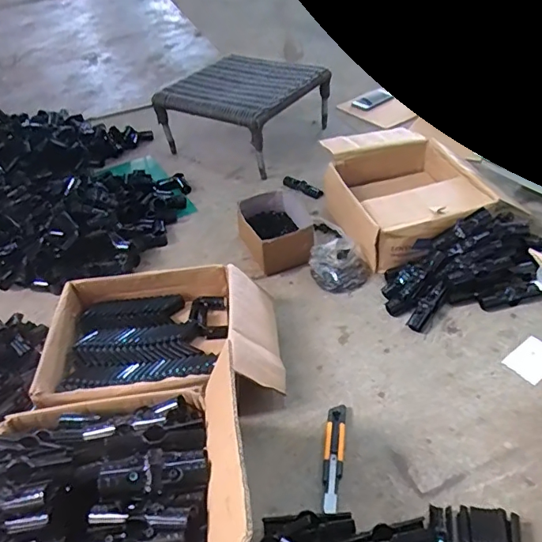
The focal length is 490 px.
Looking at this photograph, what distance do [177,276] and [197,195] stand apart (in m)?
0.511

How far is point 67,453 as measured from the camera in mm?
688

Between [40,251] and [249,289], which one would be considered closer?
[249,289]

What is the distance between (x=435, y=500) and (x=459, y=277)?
456 mm

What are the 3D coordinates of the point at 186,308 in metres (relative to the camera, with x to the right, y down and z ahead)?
(-0.172, 0.077, 1.007)

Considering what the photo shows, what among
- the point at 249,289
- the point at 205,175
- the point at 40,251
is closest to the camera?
the point at 249,289

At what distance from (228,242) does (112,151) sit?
0.653m

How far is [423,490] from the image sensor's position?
29.61 inches

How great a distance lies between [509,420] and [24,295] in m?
1.055

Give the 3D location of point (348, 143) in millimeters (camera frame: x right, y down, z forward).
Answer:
(210, -347, 1342)

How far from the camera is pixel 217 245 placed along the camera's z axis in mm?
1277

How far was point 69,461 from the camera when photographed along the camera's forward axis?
2.202 feet

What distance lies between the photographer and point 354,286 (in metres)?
1.086

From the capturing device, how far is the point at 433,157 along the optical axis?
49.95 inches

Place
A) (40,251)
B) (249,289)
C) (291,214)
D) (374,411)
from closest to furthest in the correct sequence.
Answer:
1. (374,411)
2. (249,289)
3. (40,251)
4. (291,214)

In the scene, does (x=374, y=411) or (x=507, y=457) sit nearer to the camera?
(x=507, y=457)

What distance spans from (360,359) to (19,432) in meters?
0.593

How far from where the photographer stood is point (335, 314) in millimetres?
1042

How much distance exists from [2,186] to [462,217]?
131.6 centimetres

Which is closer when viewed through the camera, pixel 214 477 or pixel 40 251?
pixel 214 477

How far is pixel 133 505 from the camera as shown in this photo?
2.009ft

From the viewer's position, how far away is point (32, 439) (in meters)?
0.706

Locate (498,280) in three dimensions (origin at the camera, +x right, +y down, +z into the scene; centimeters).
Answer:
(47.5, 2.1, 102.7)
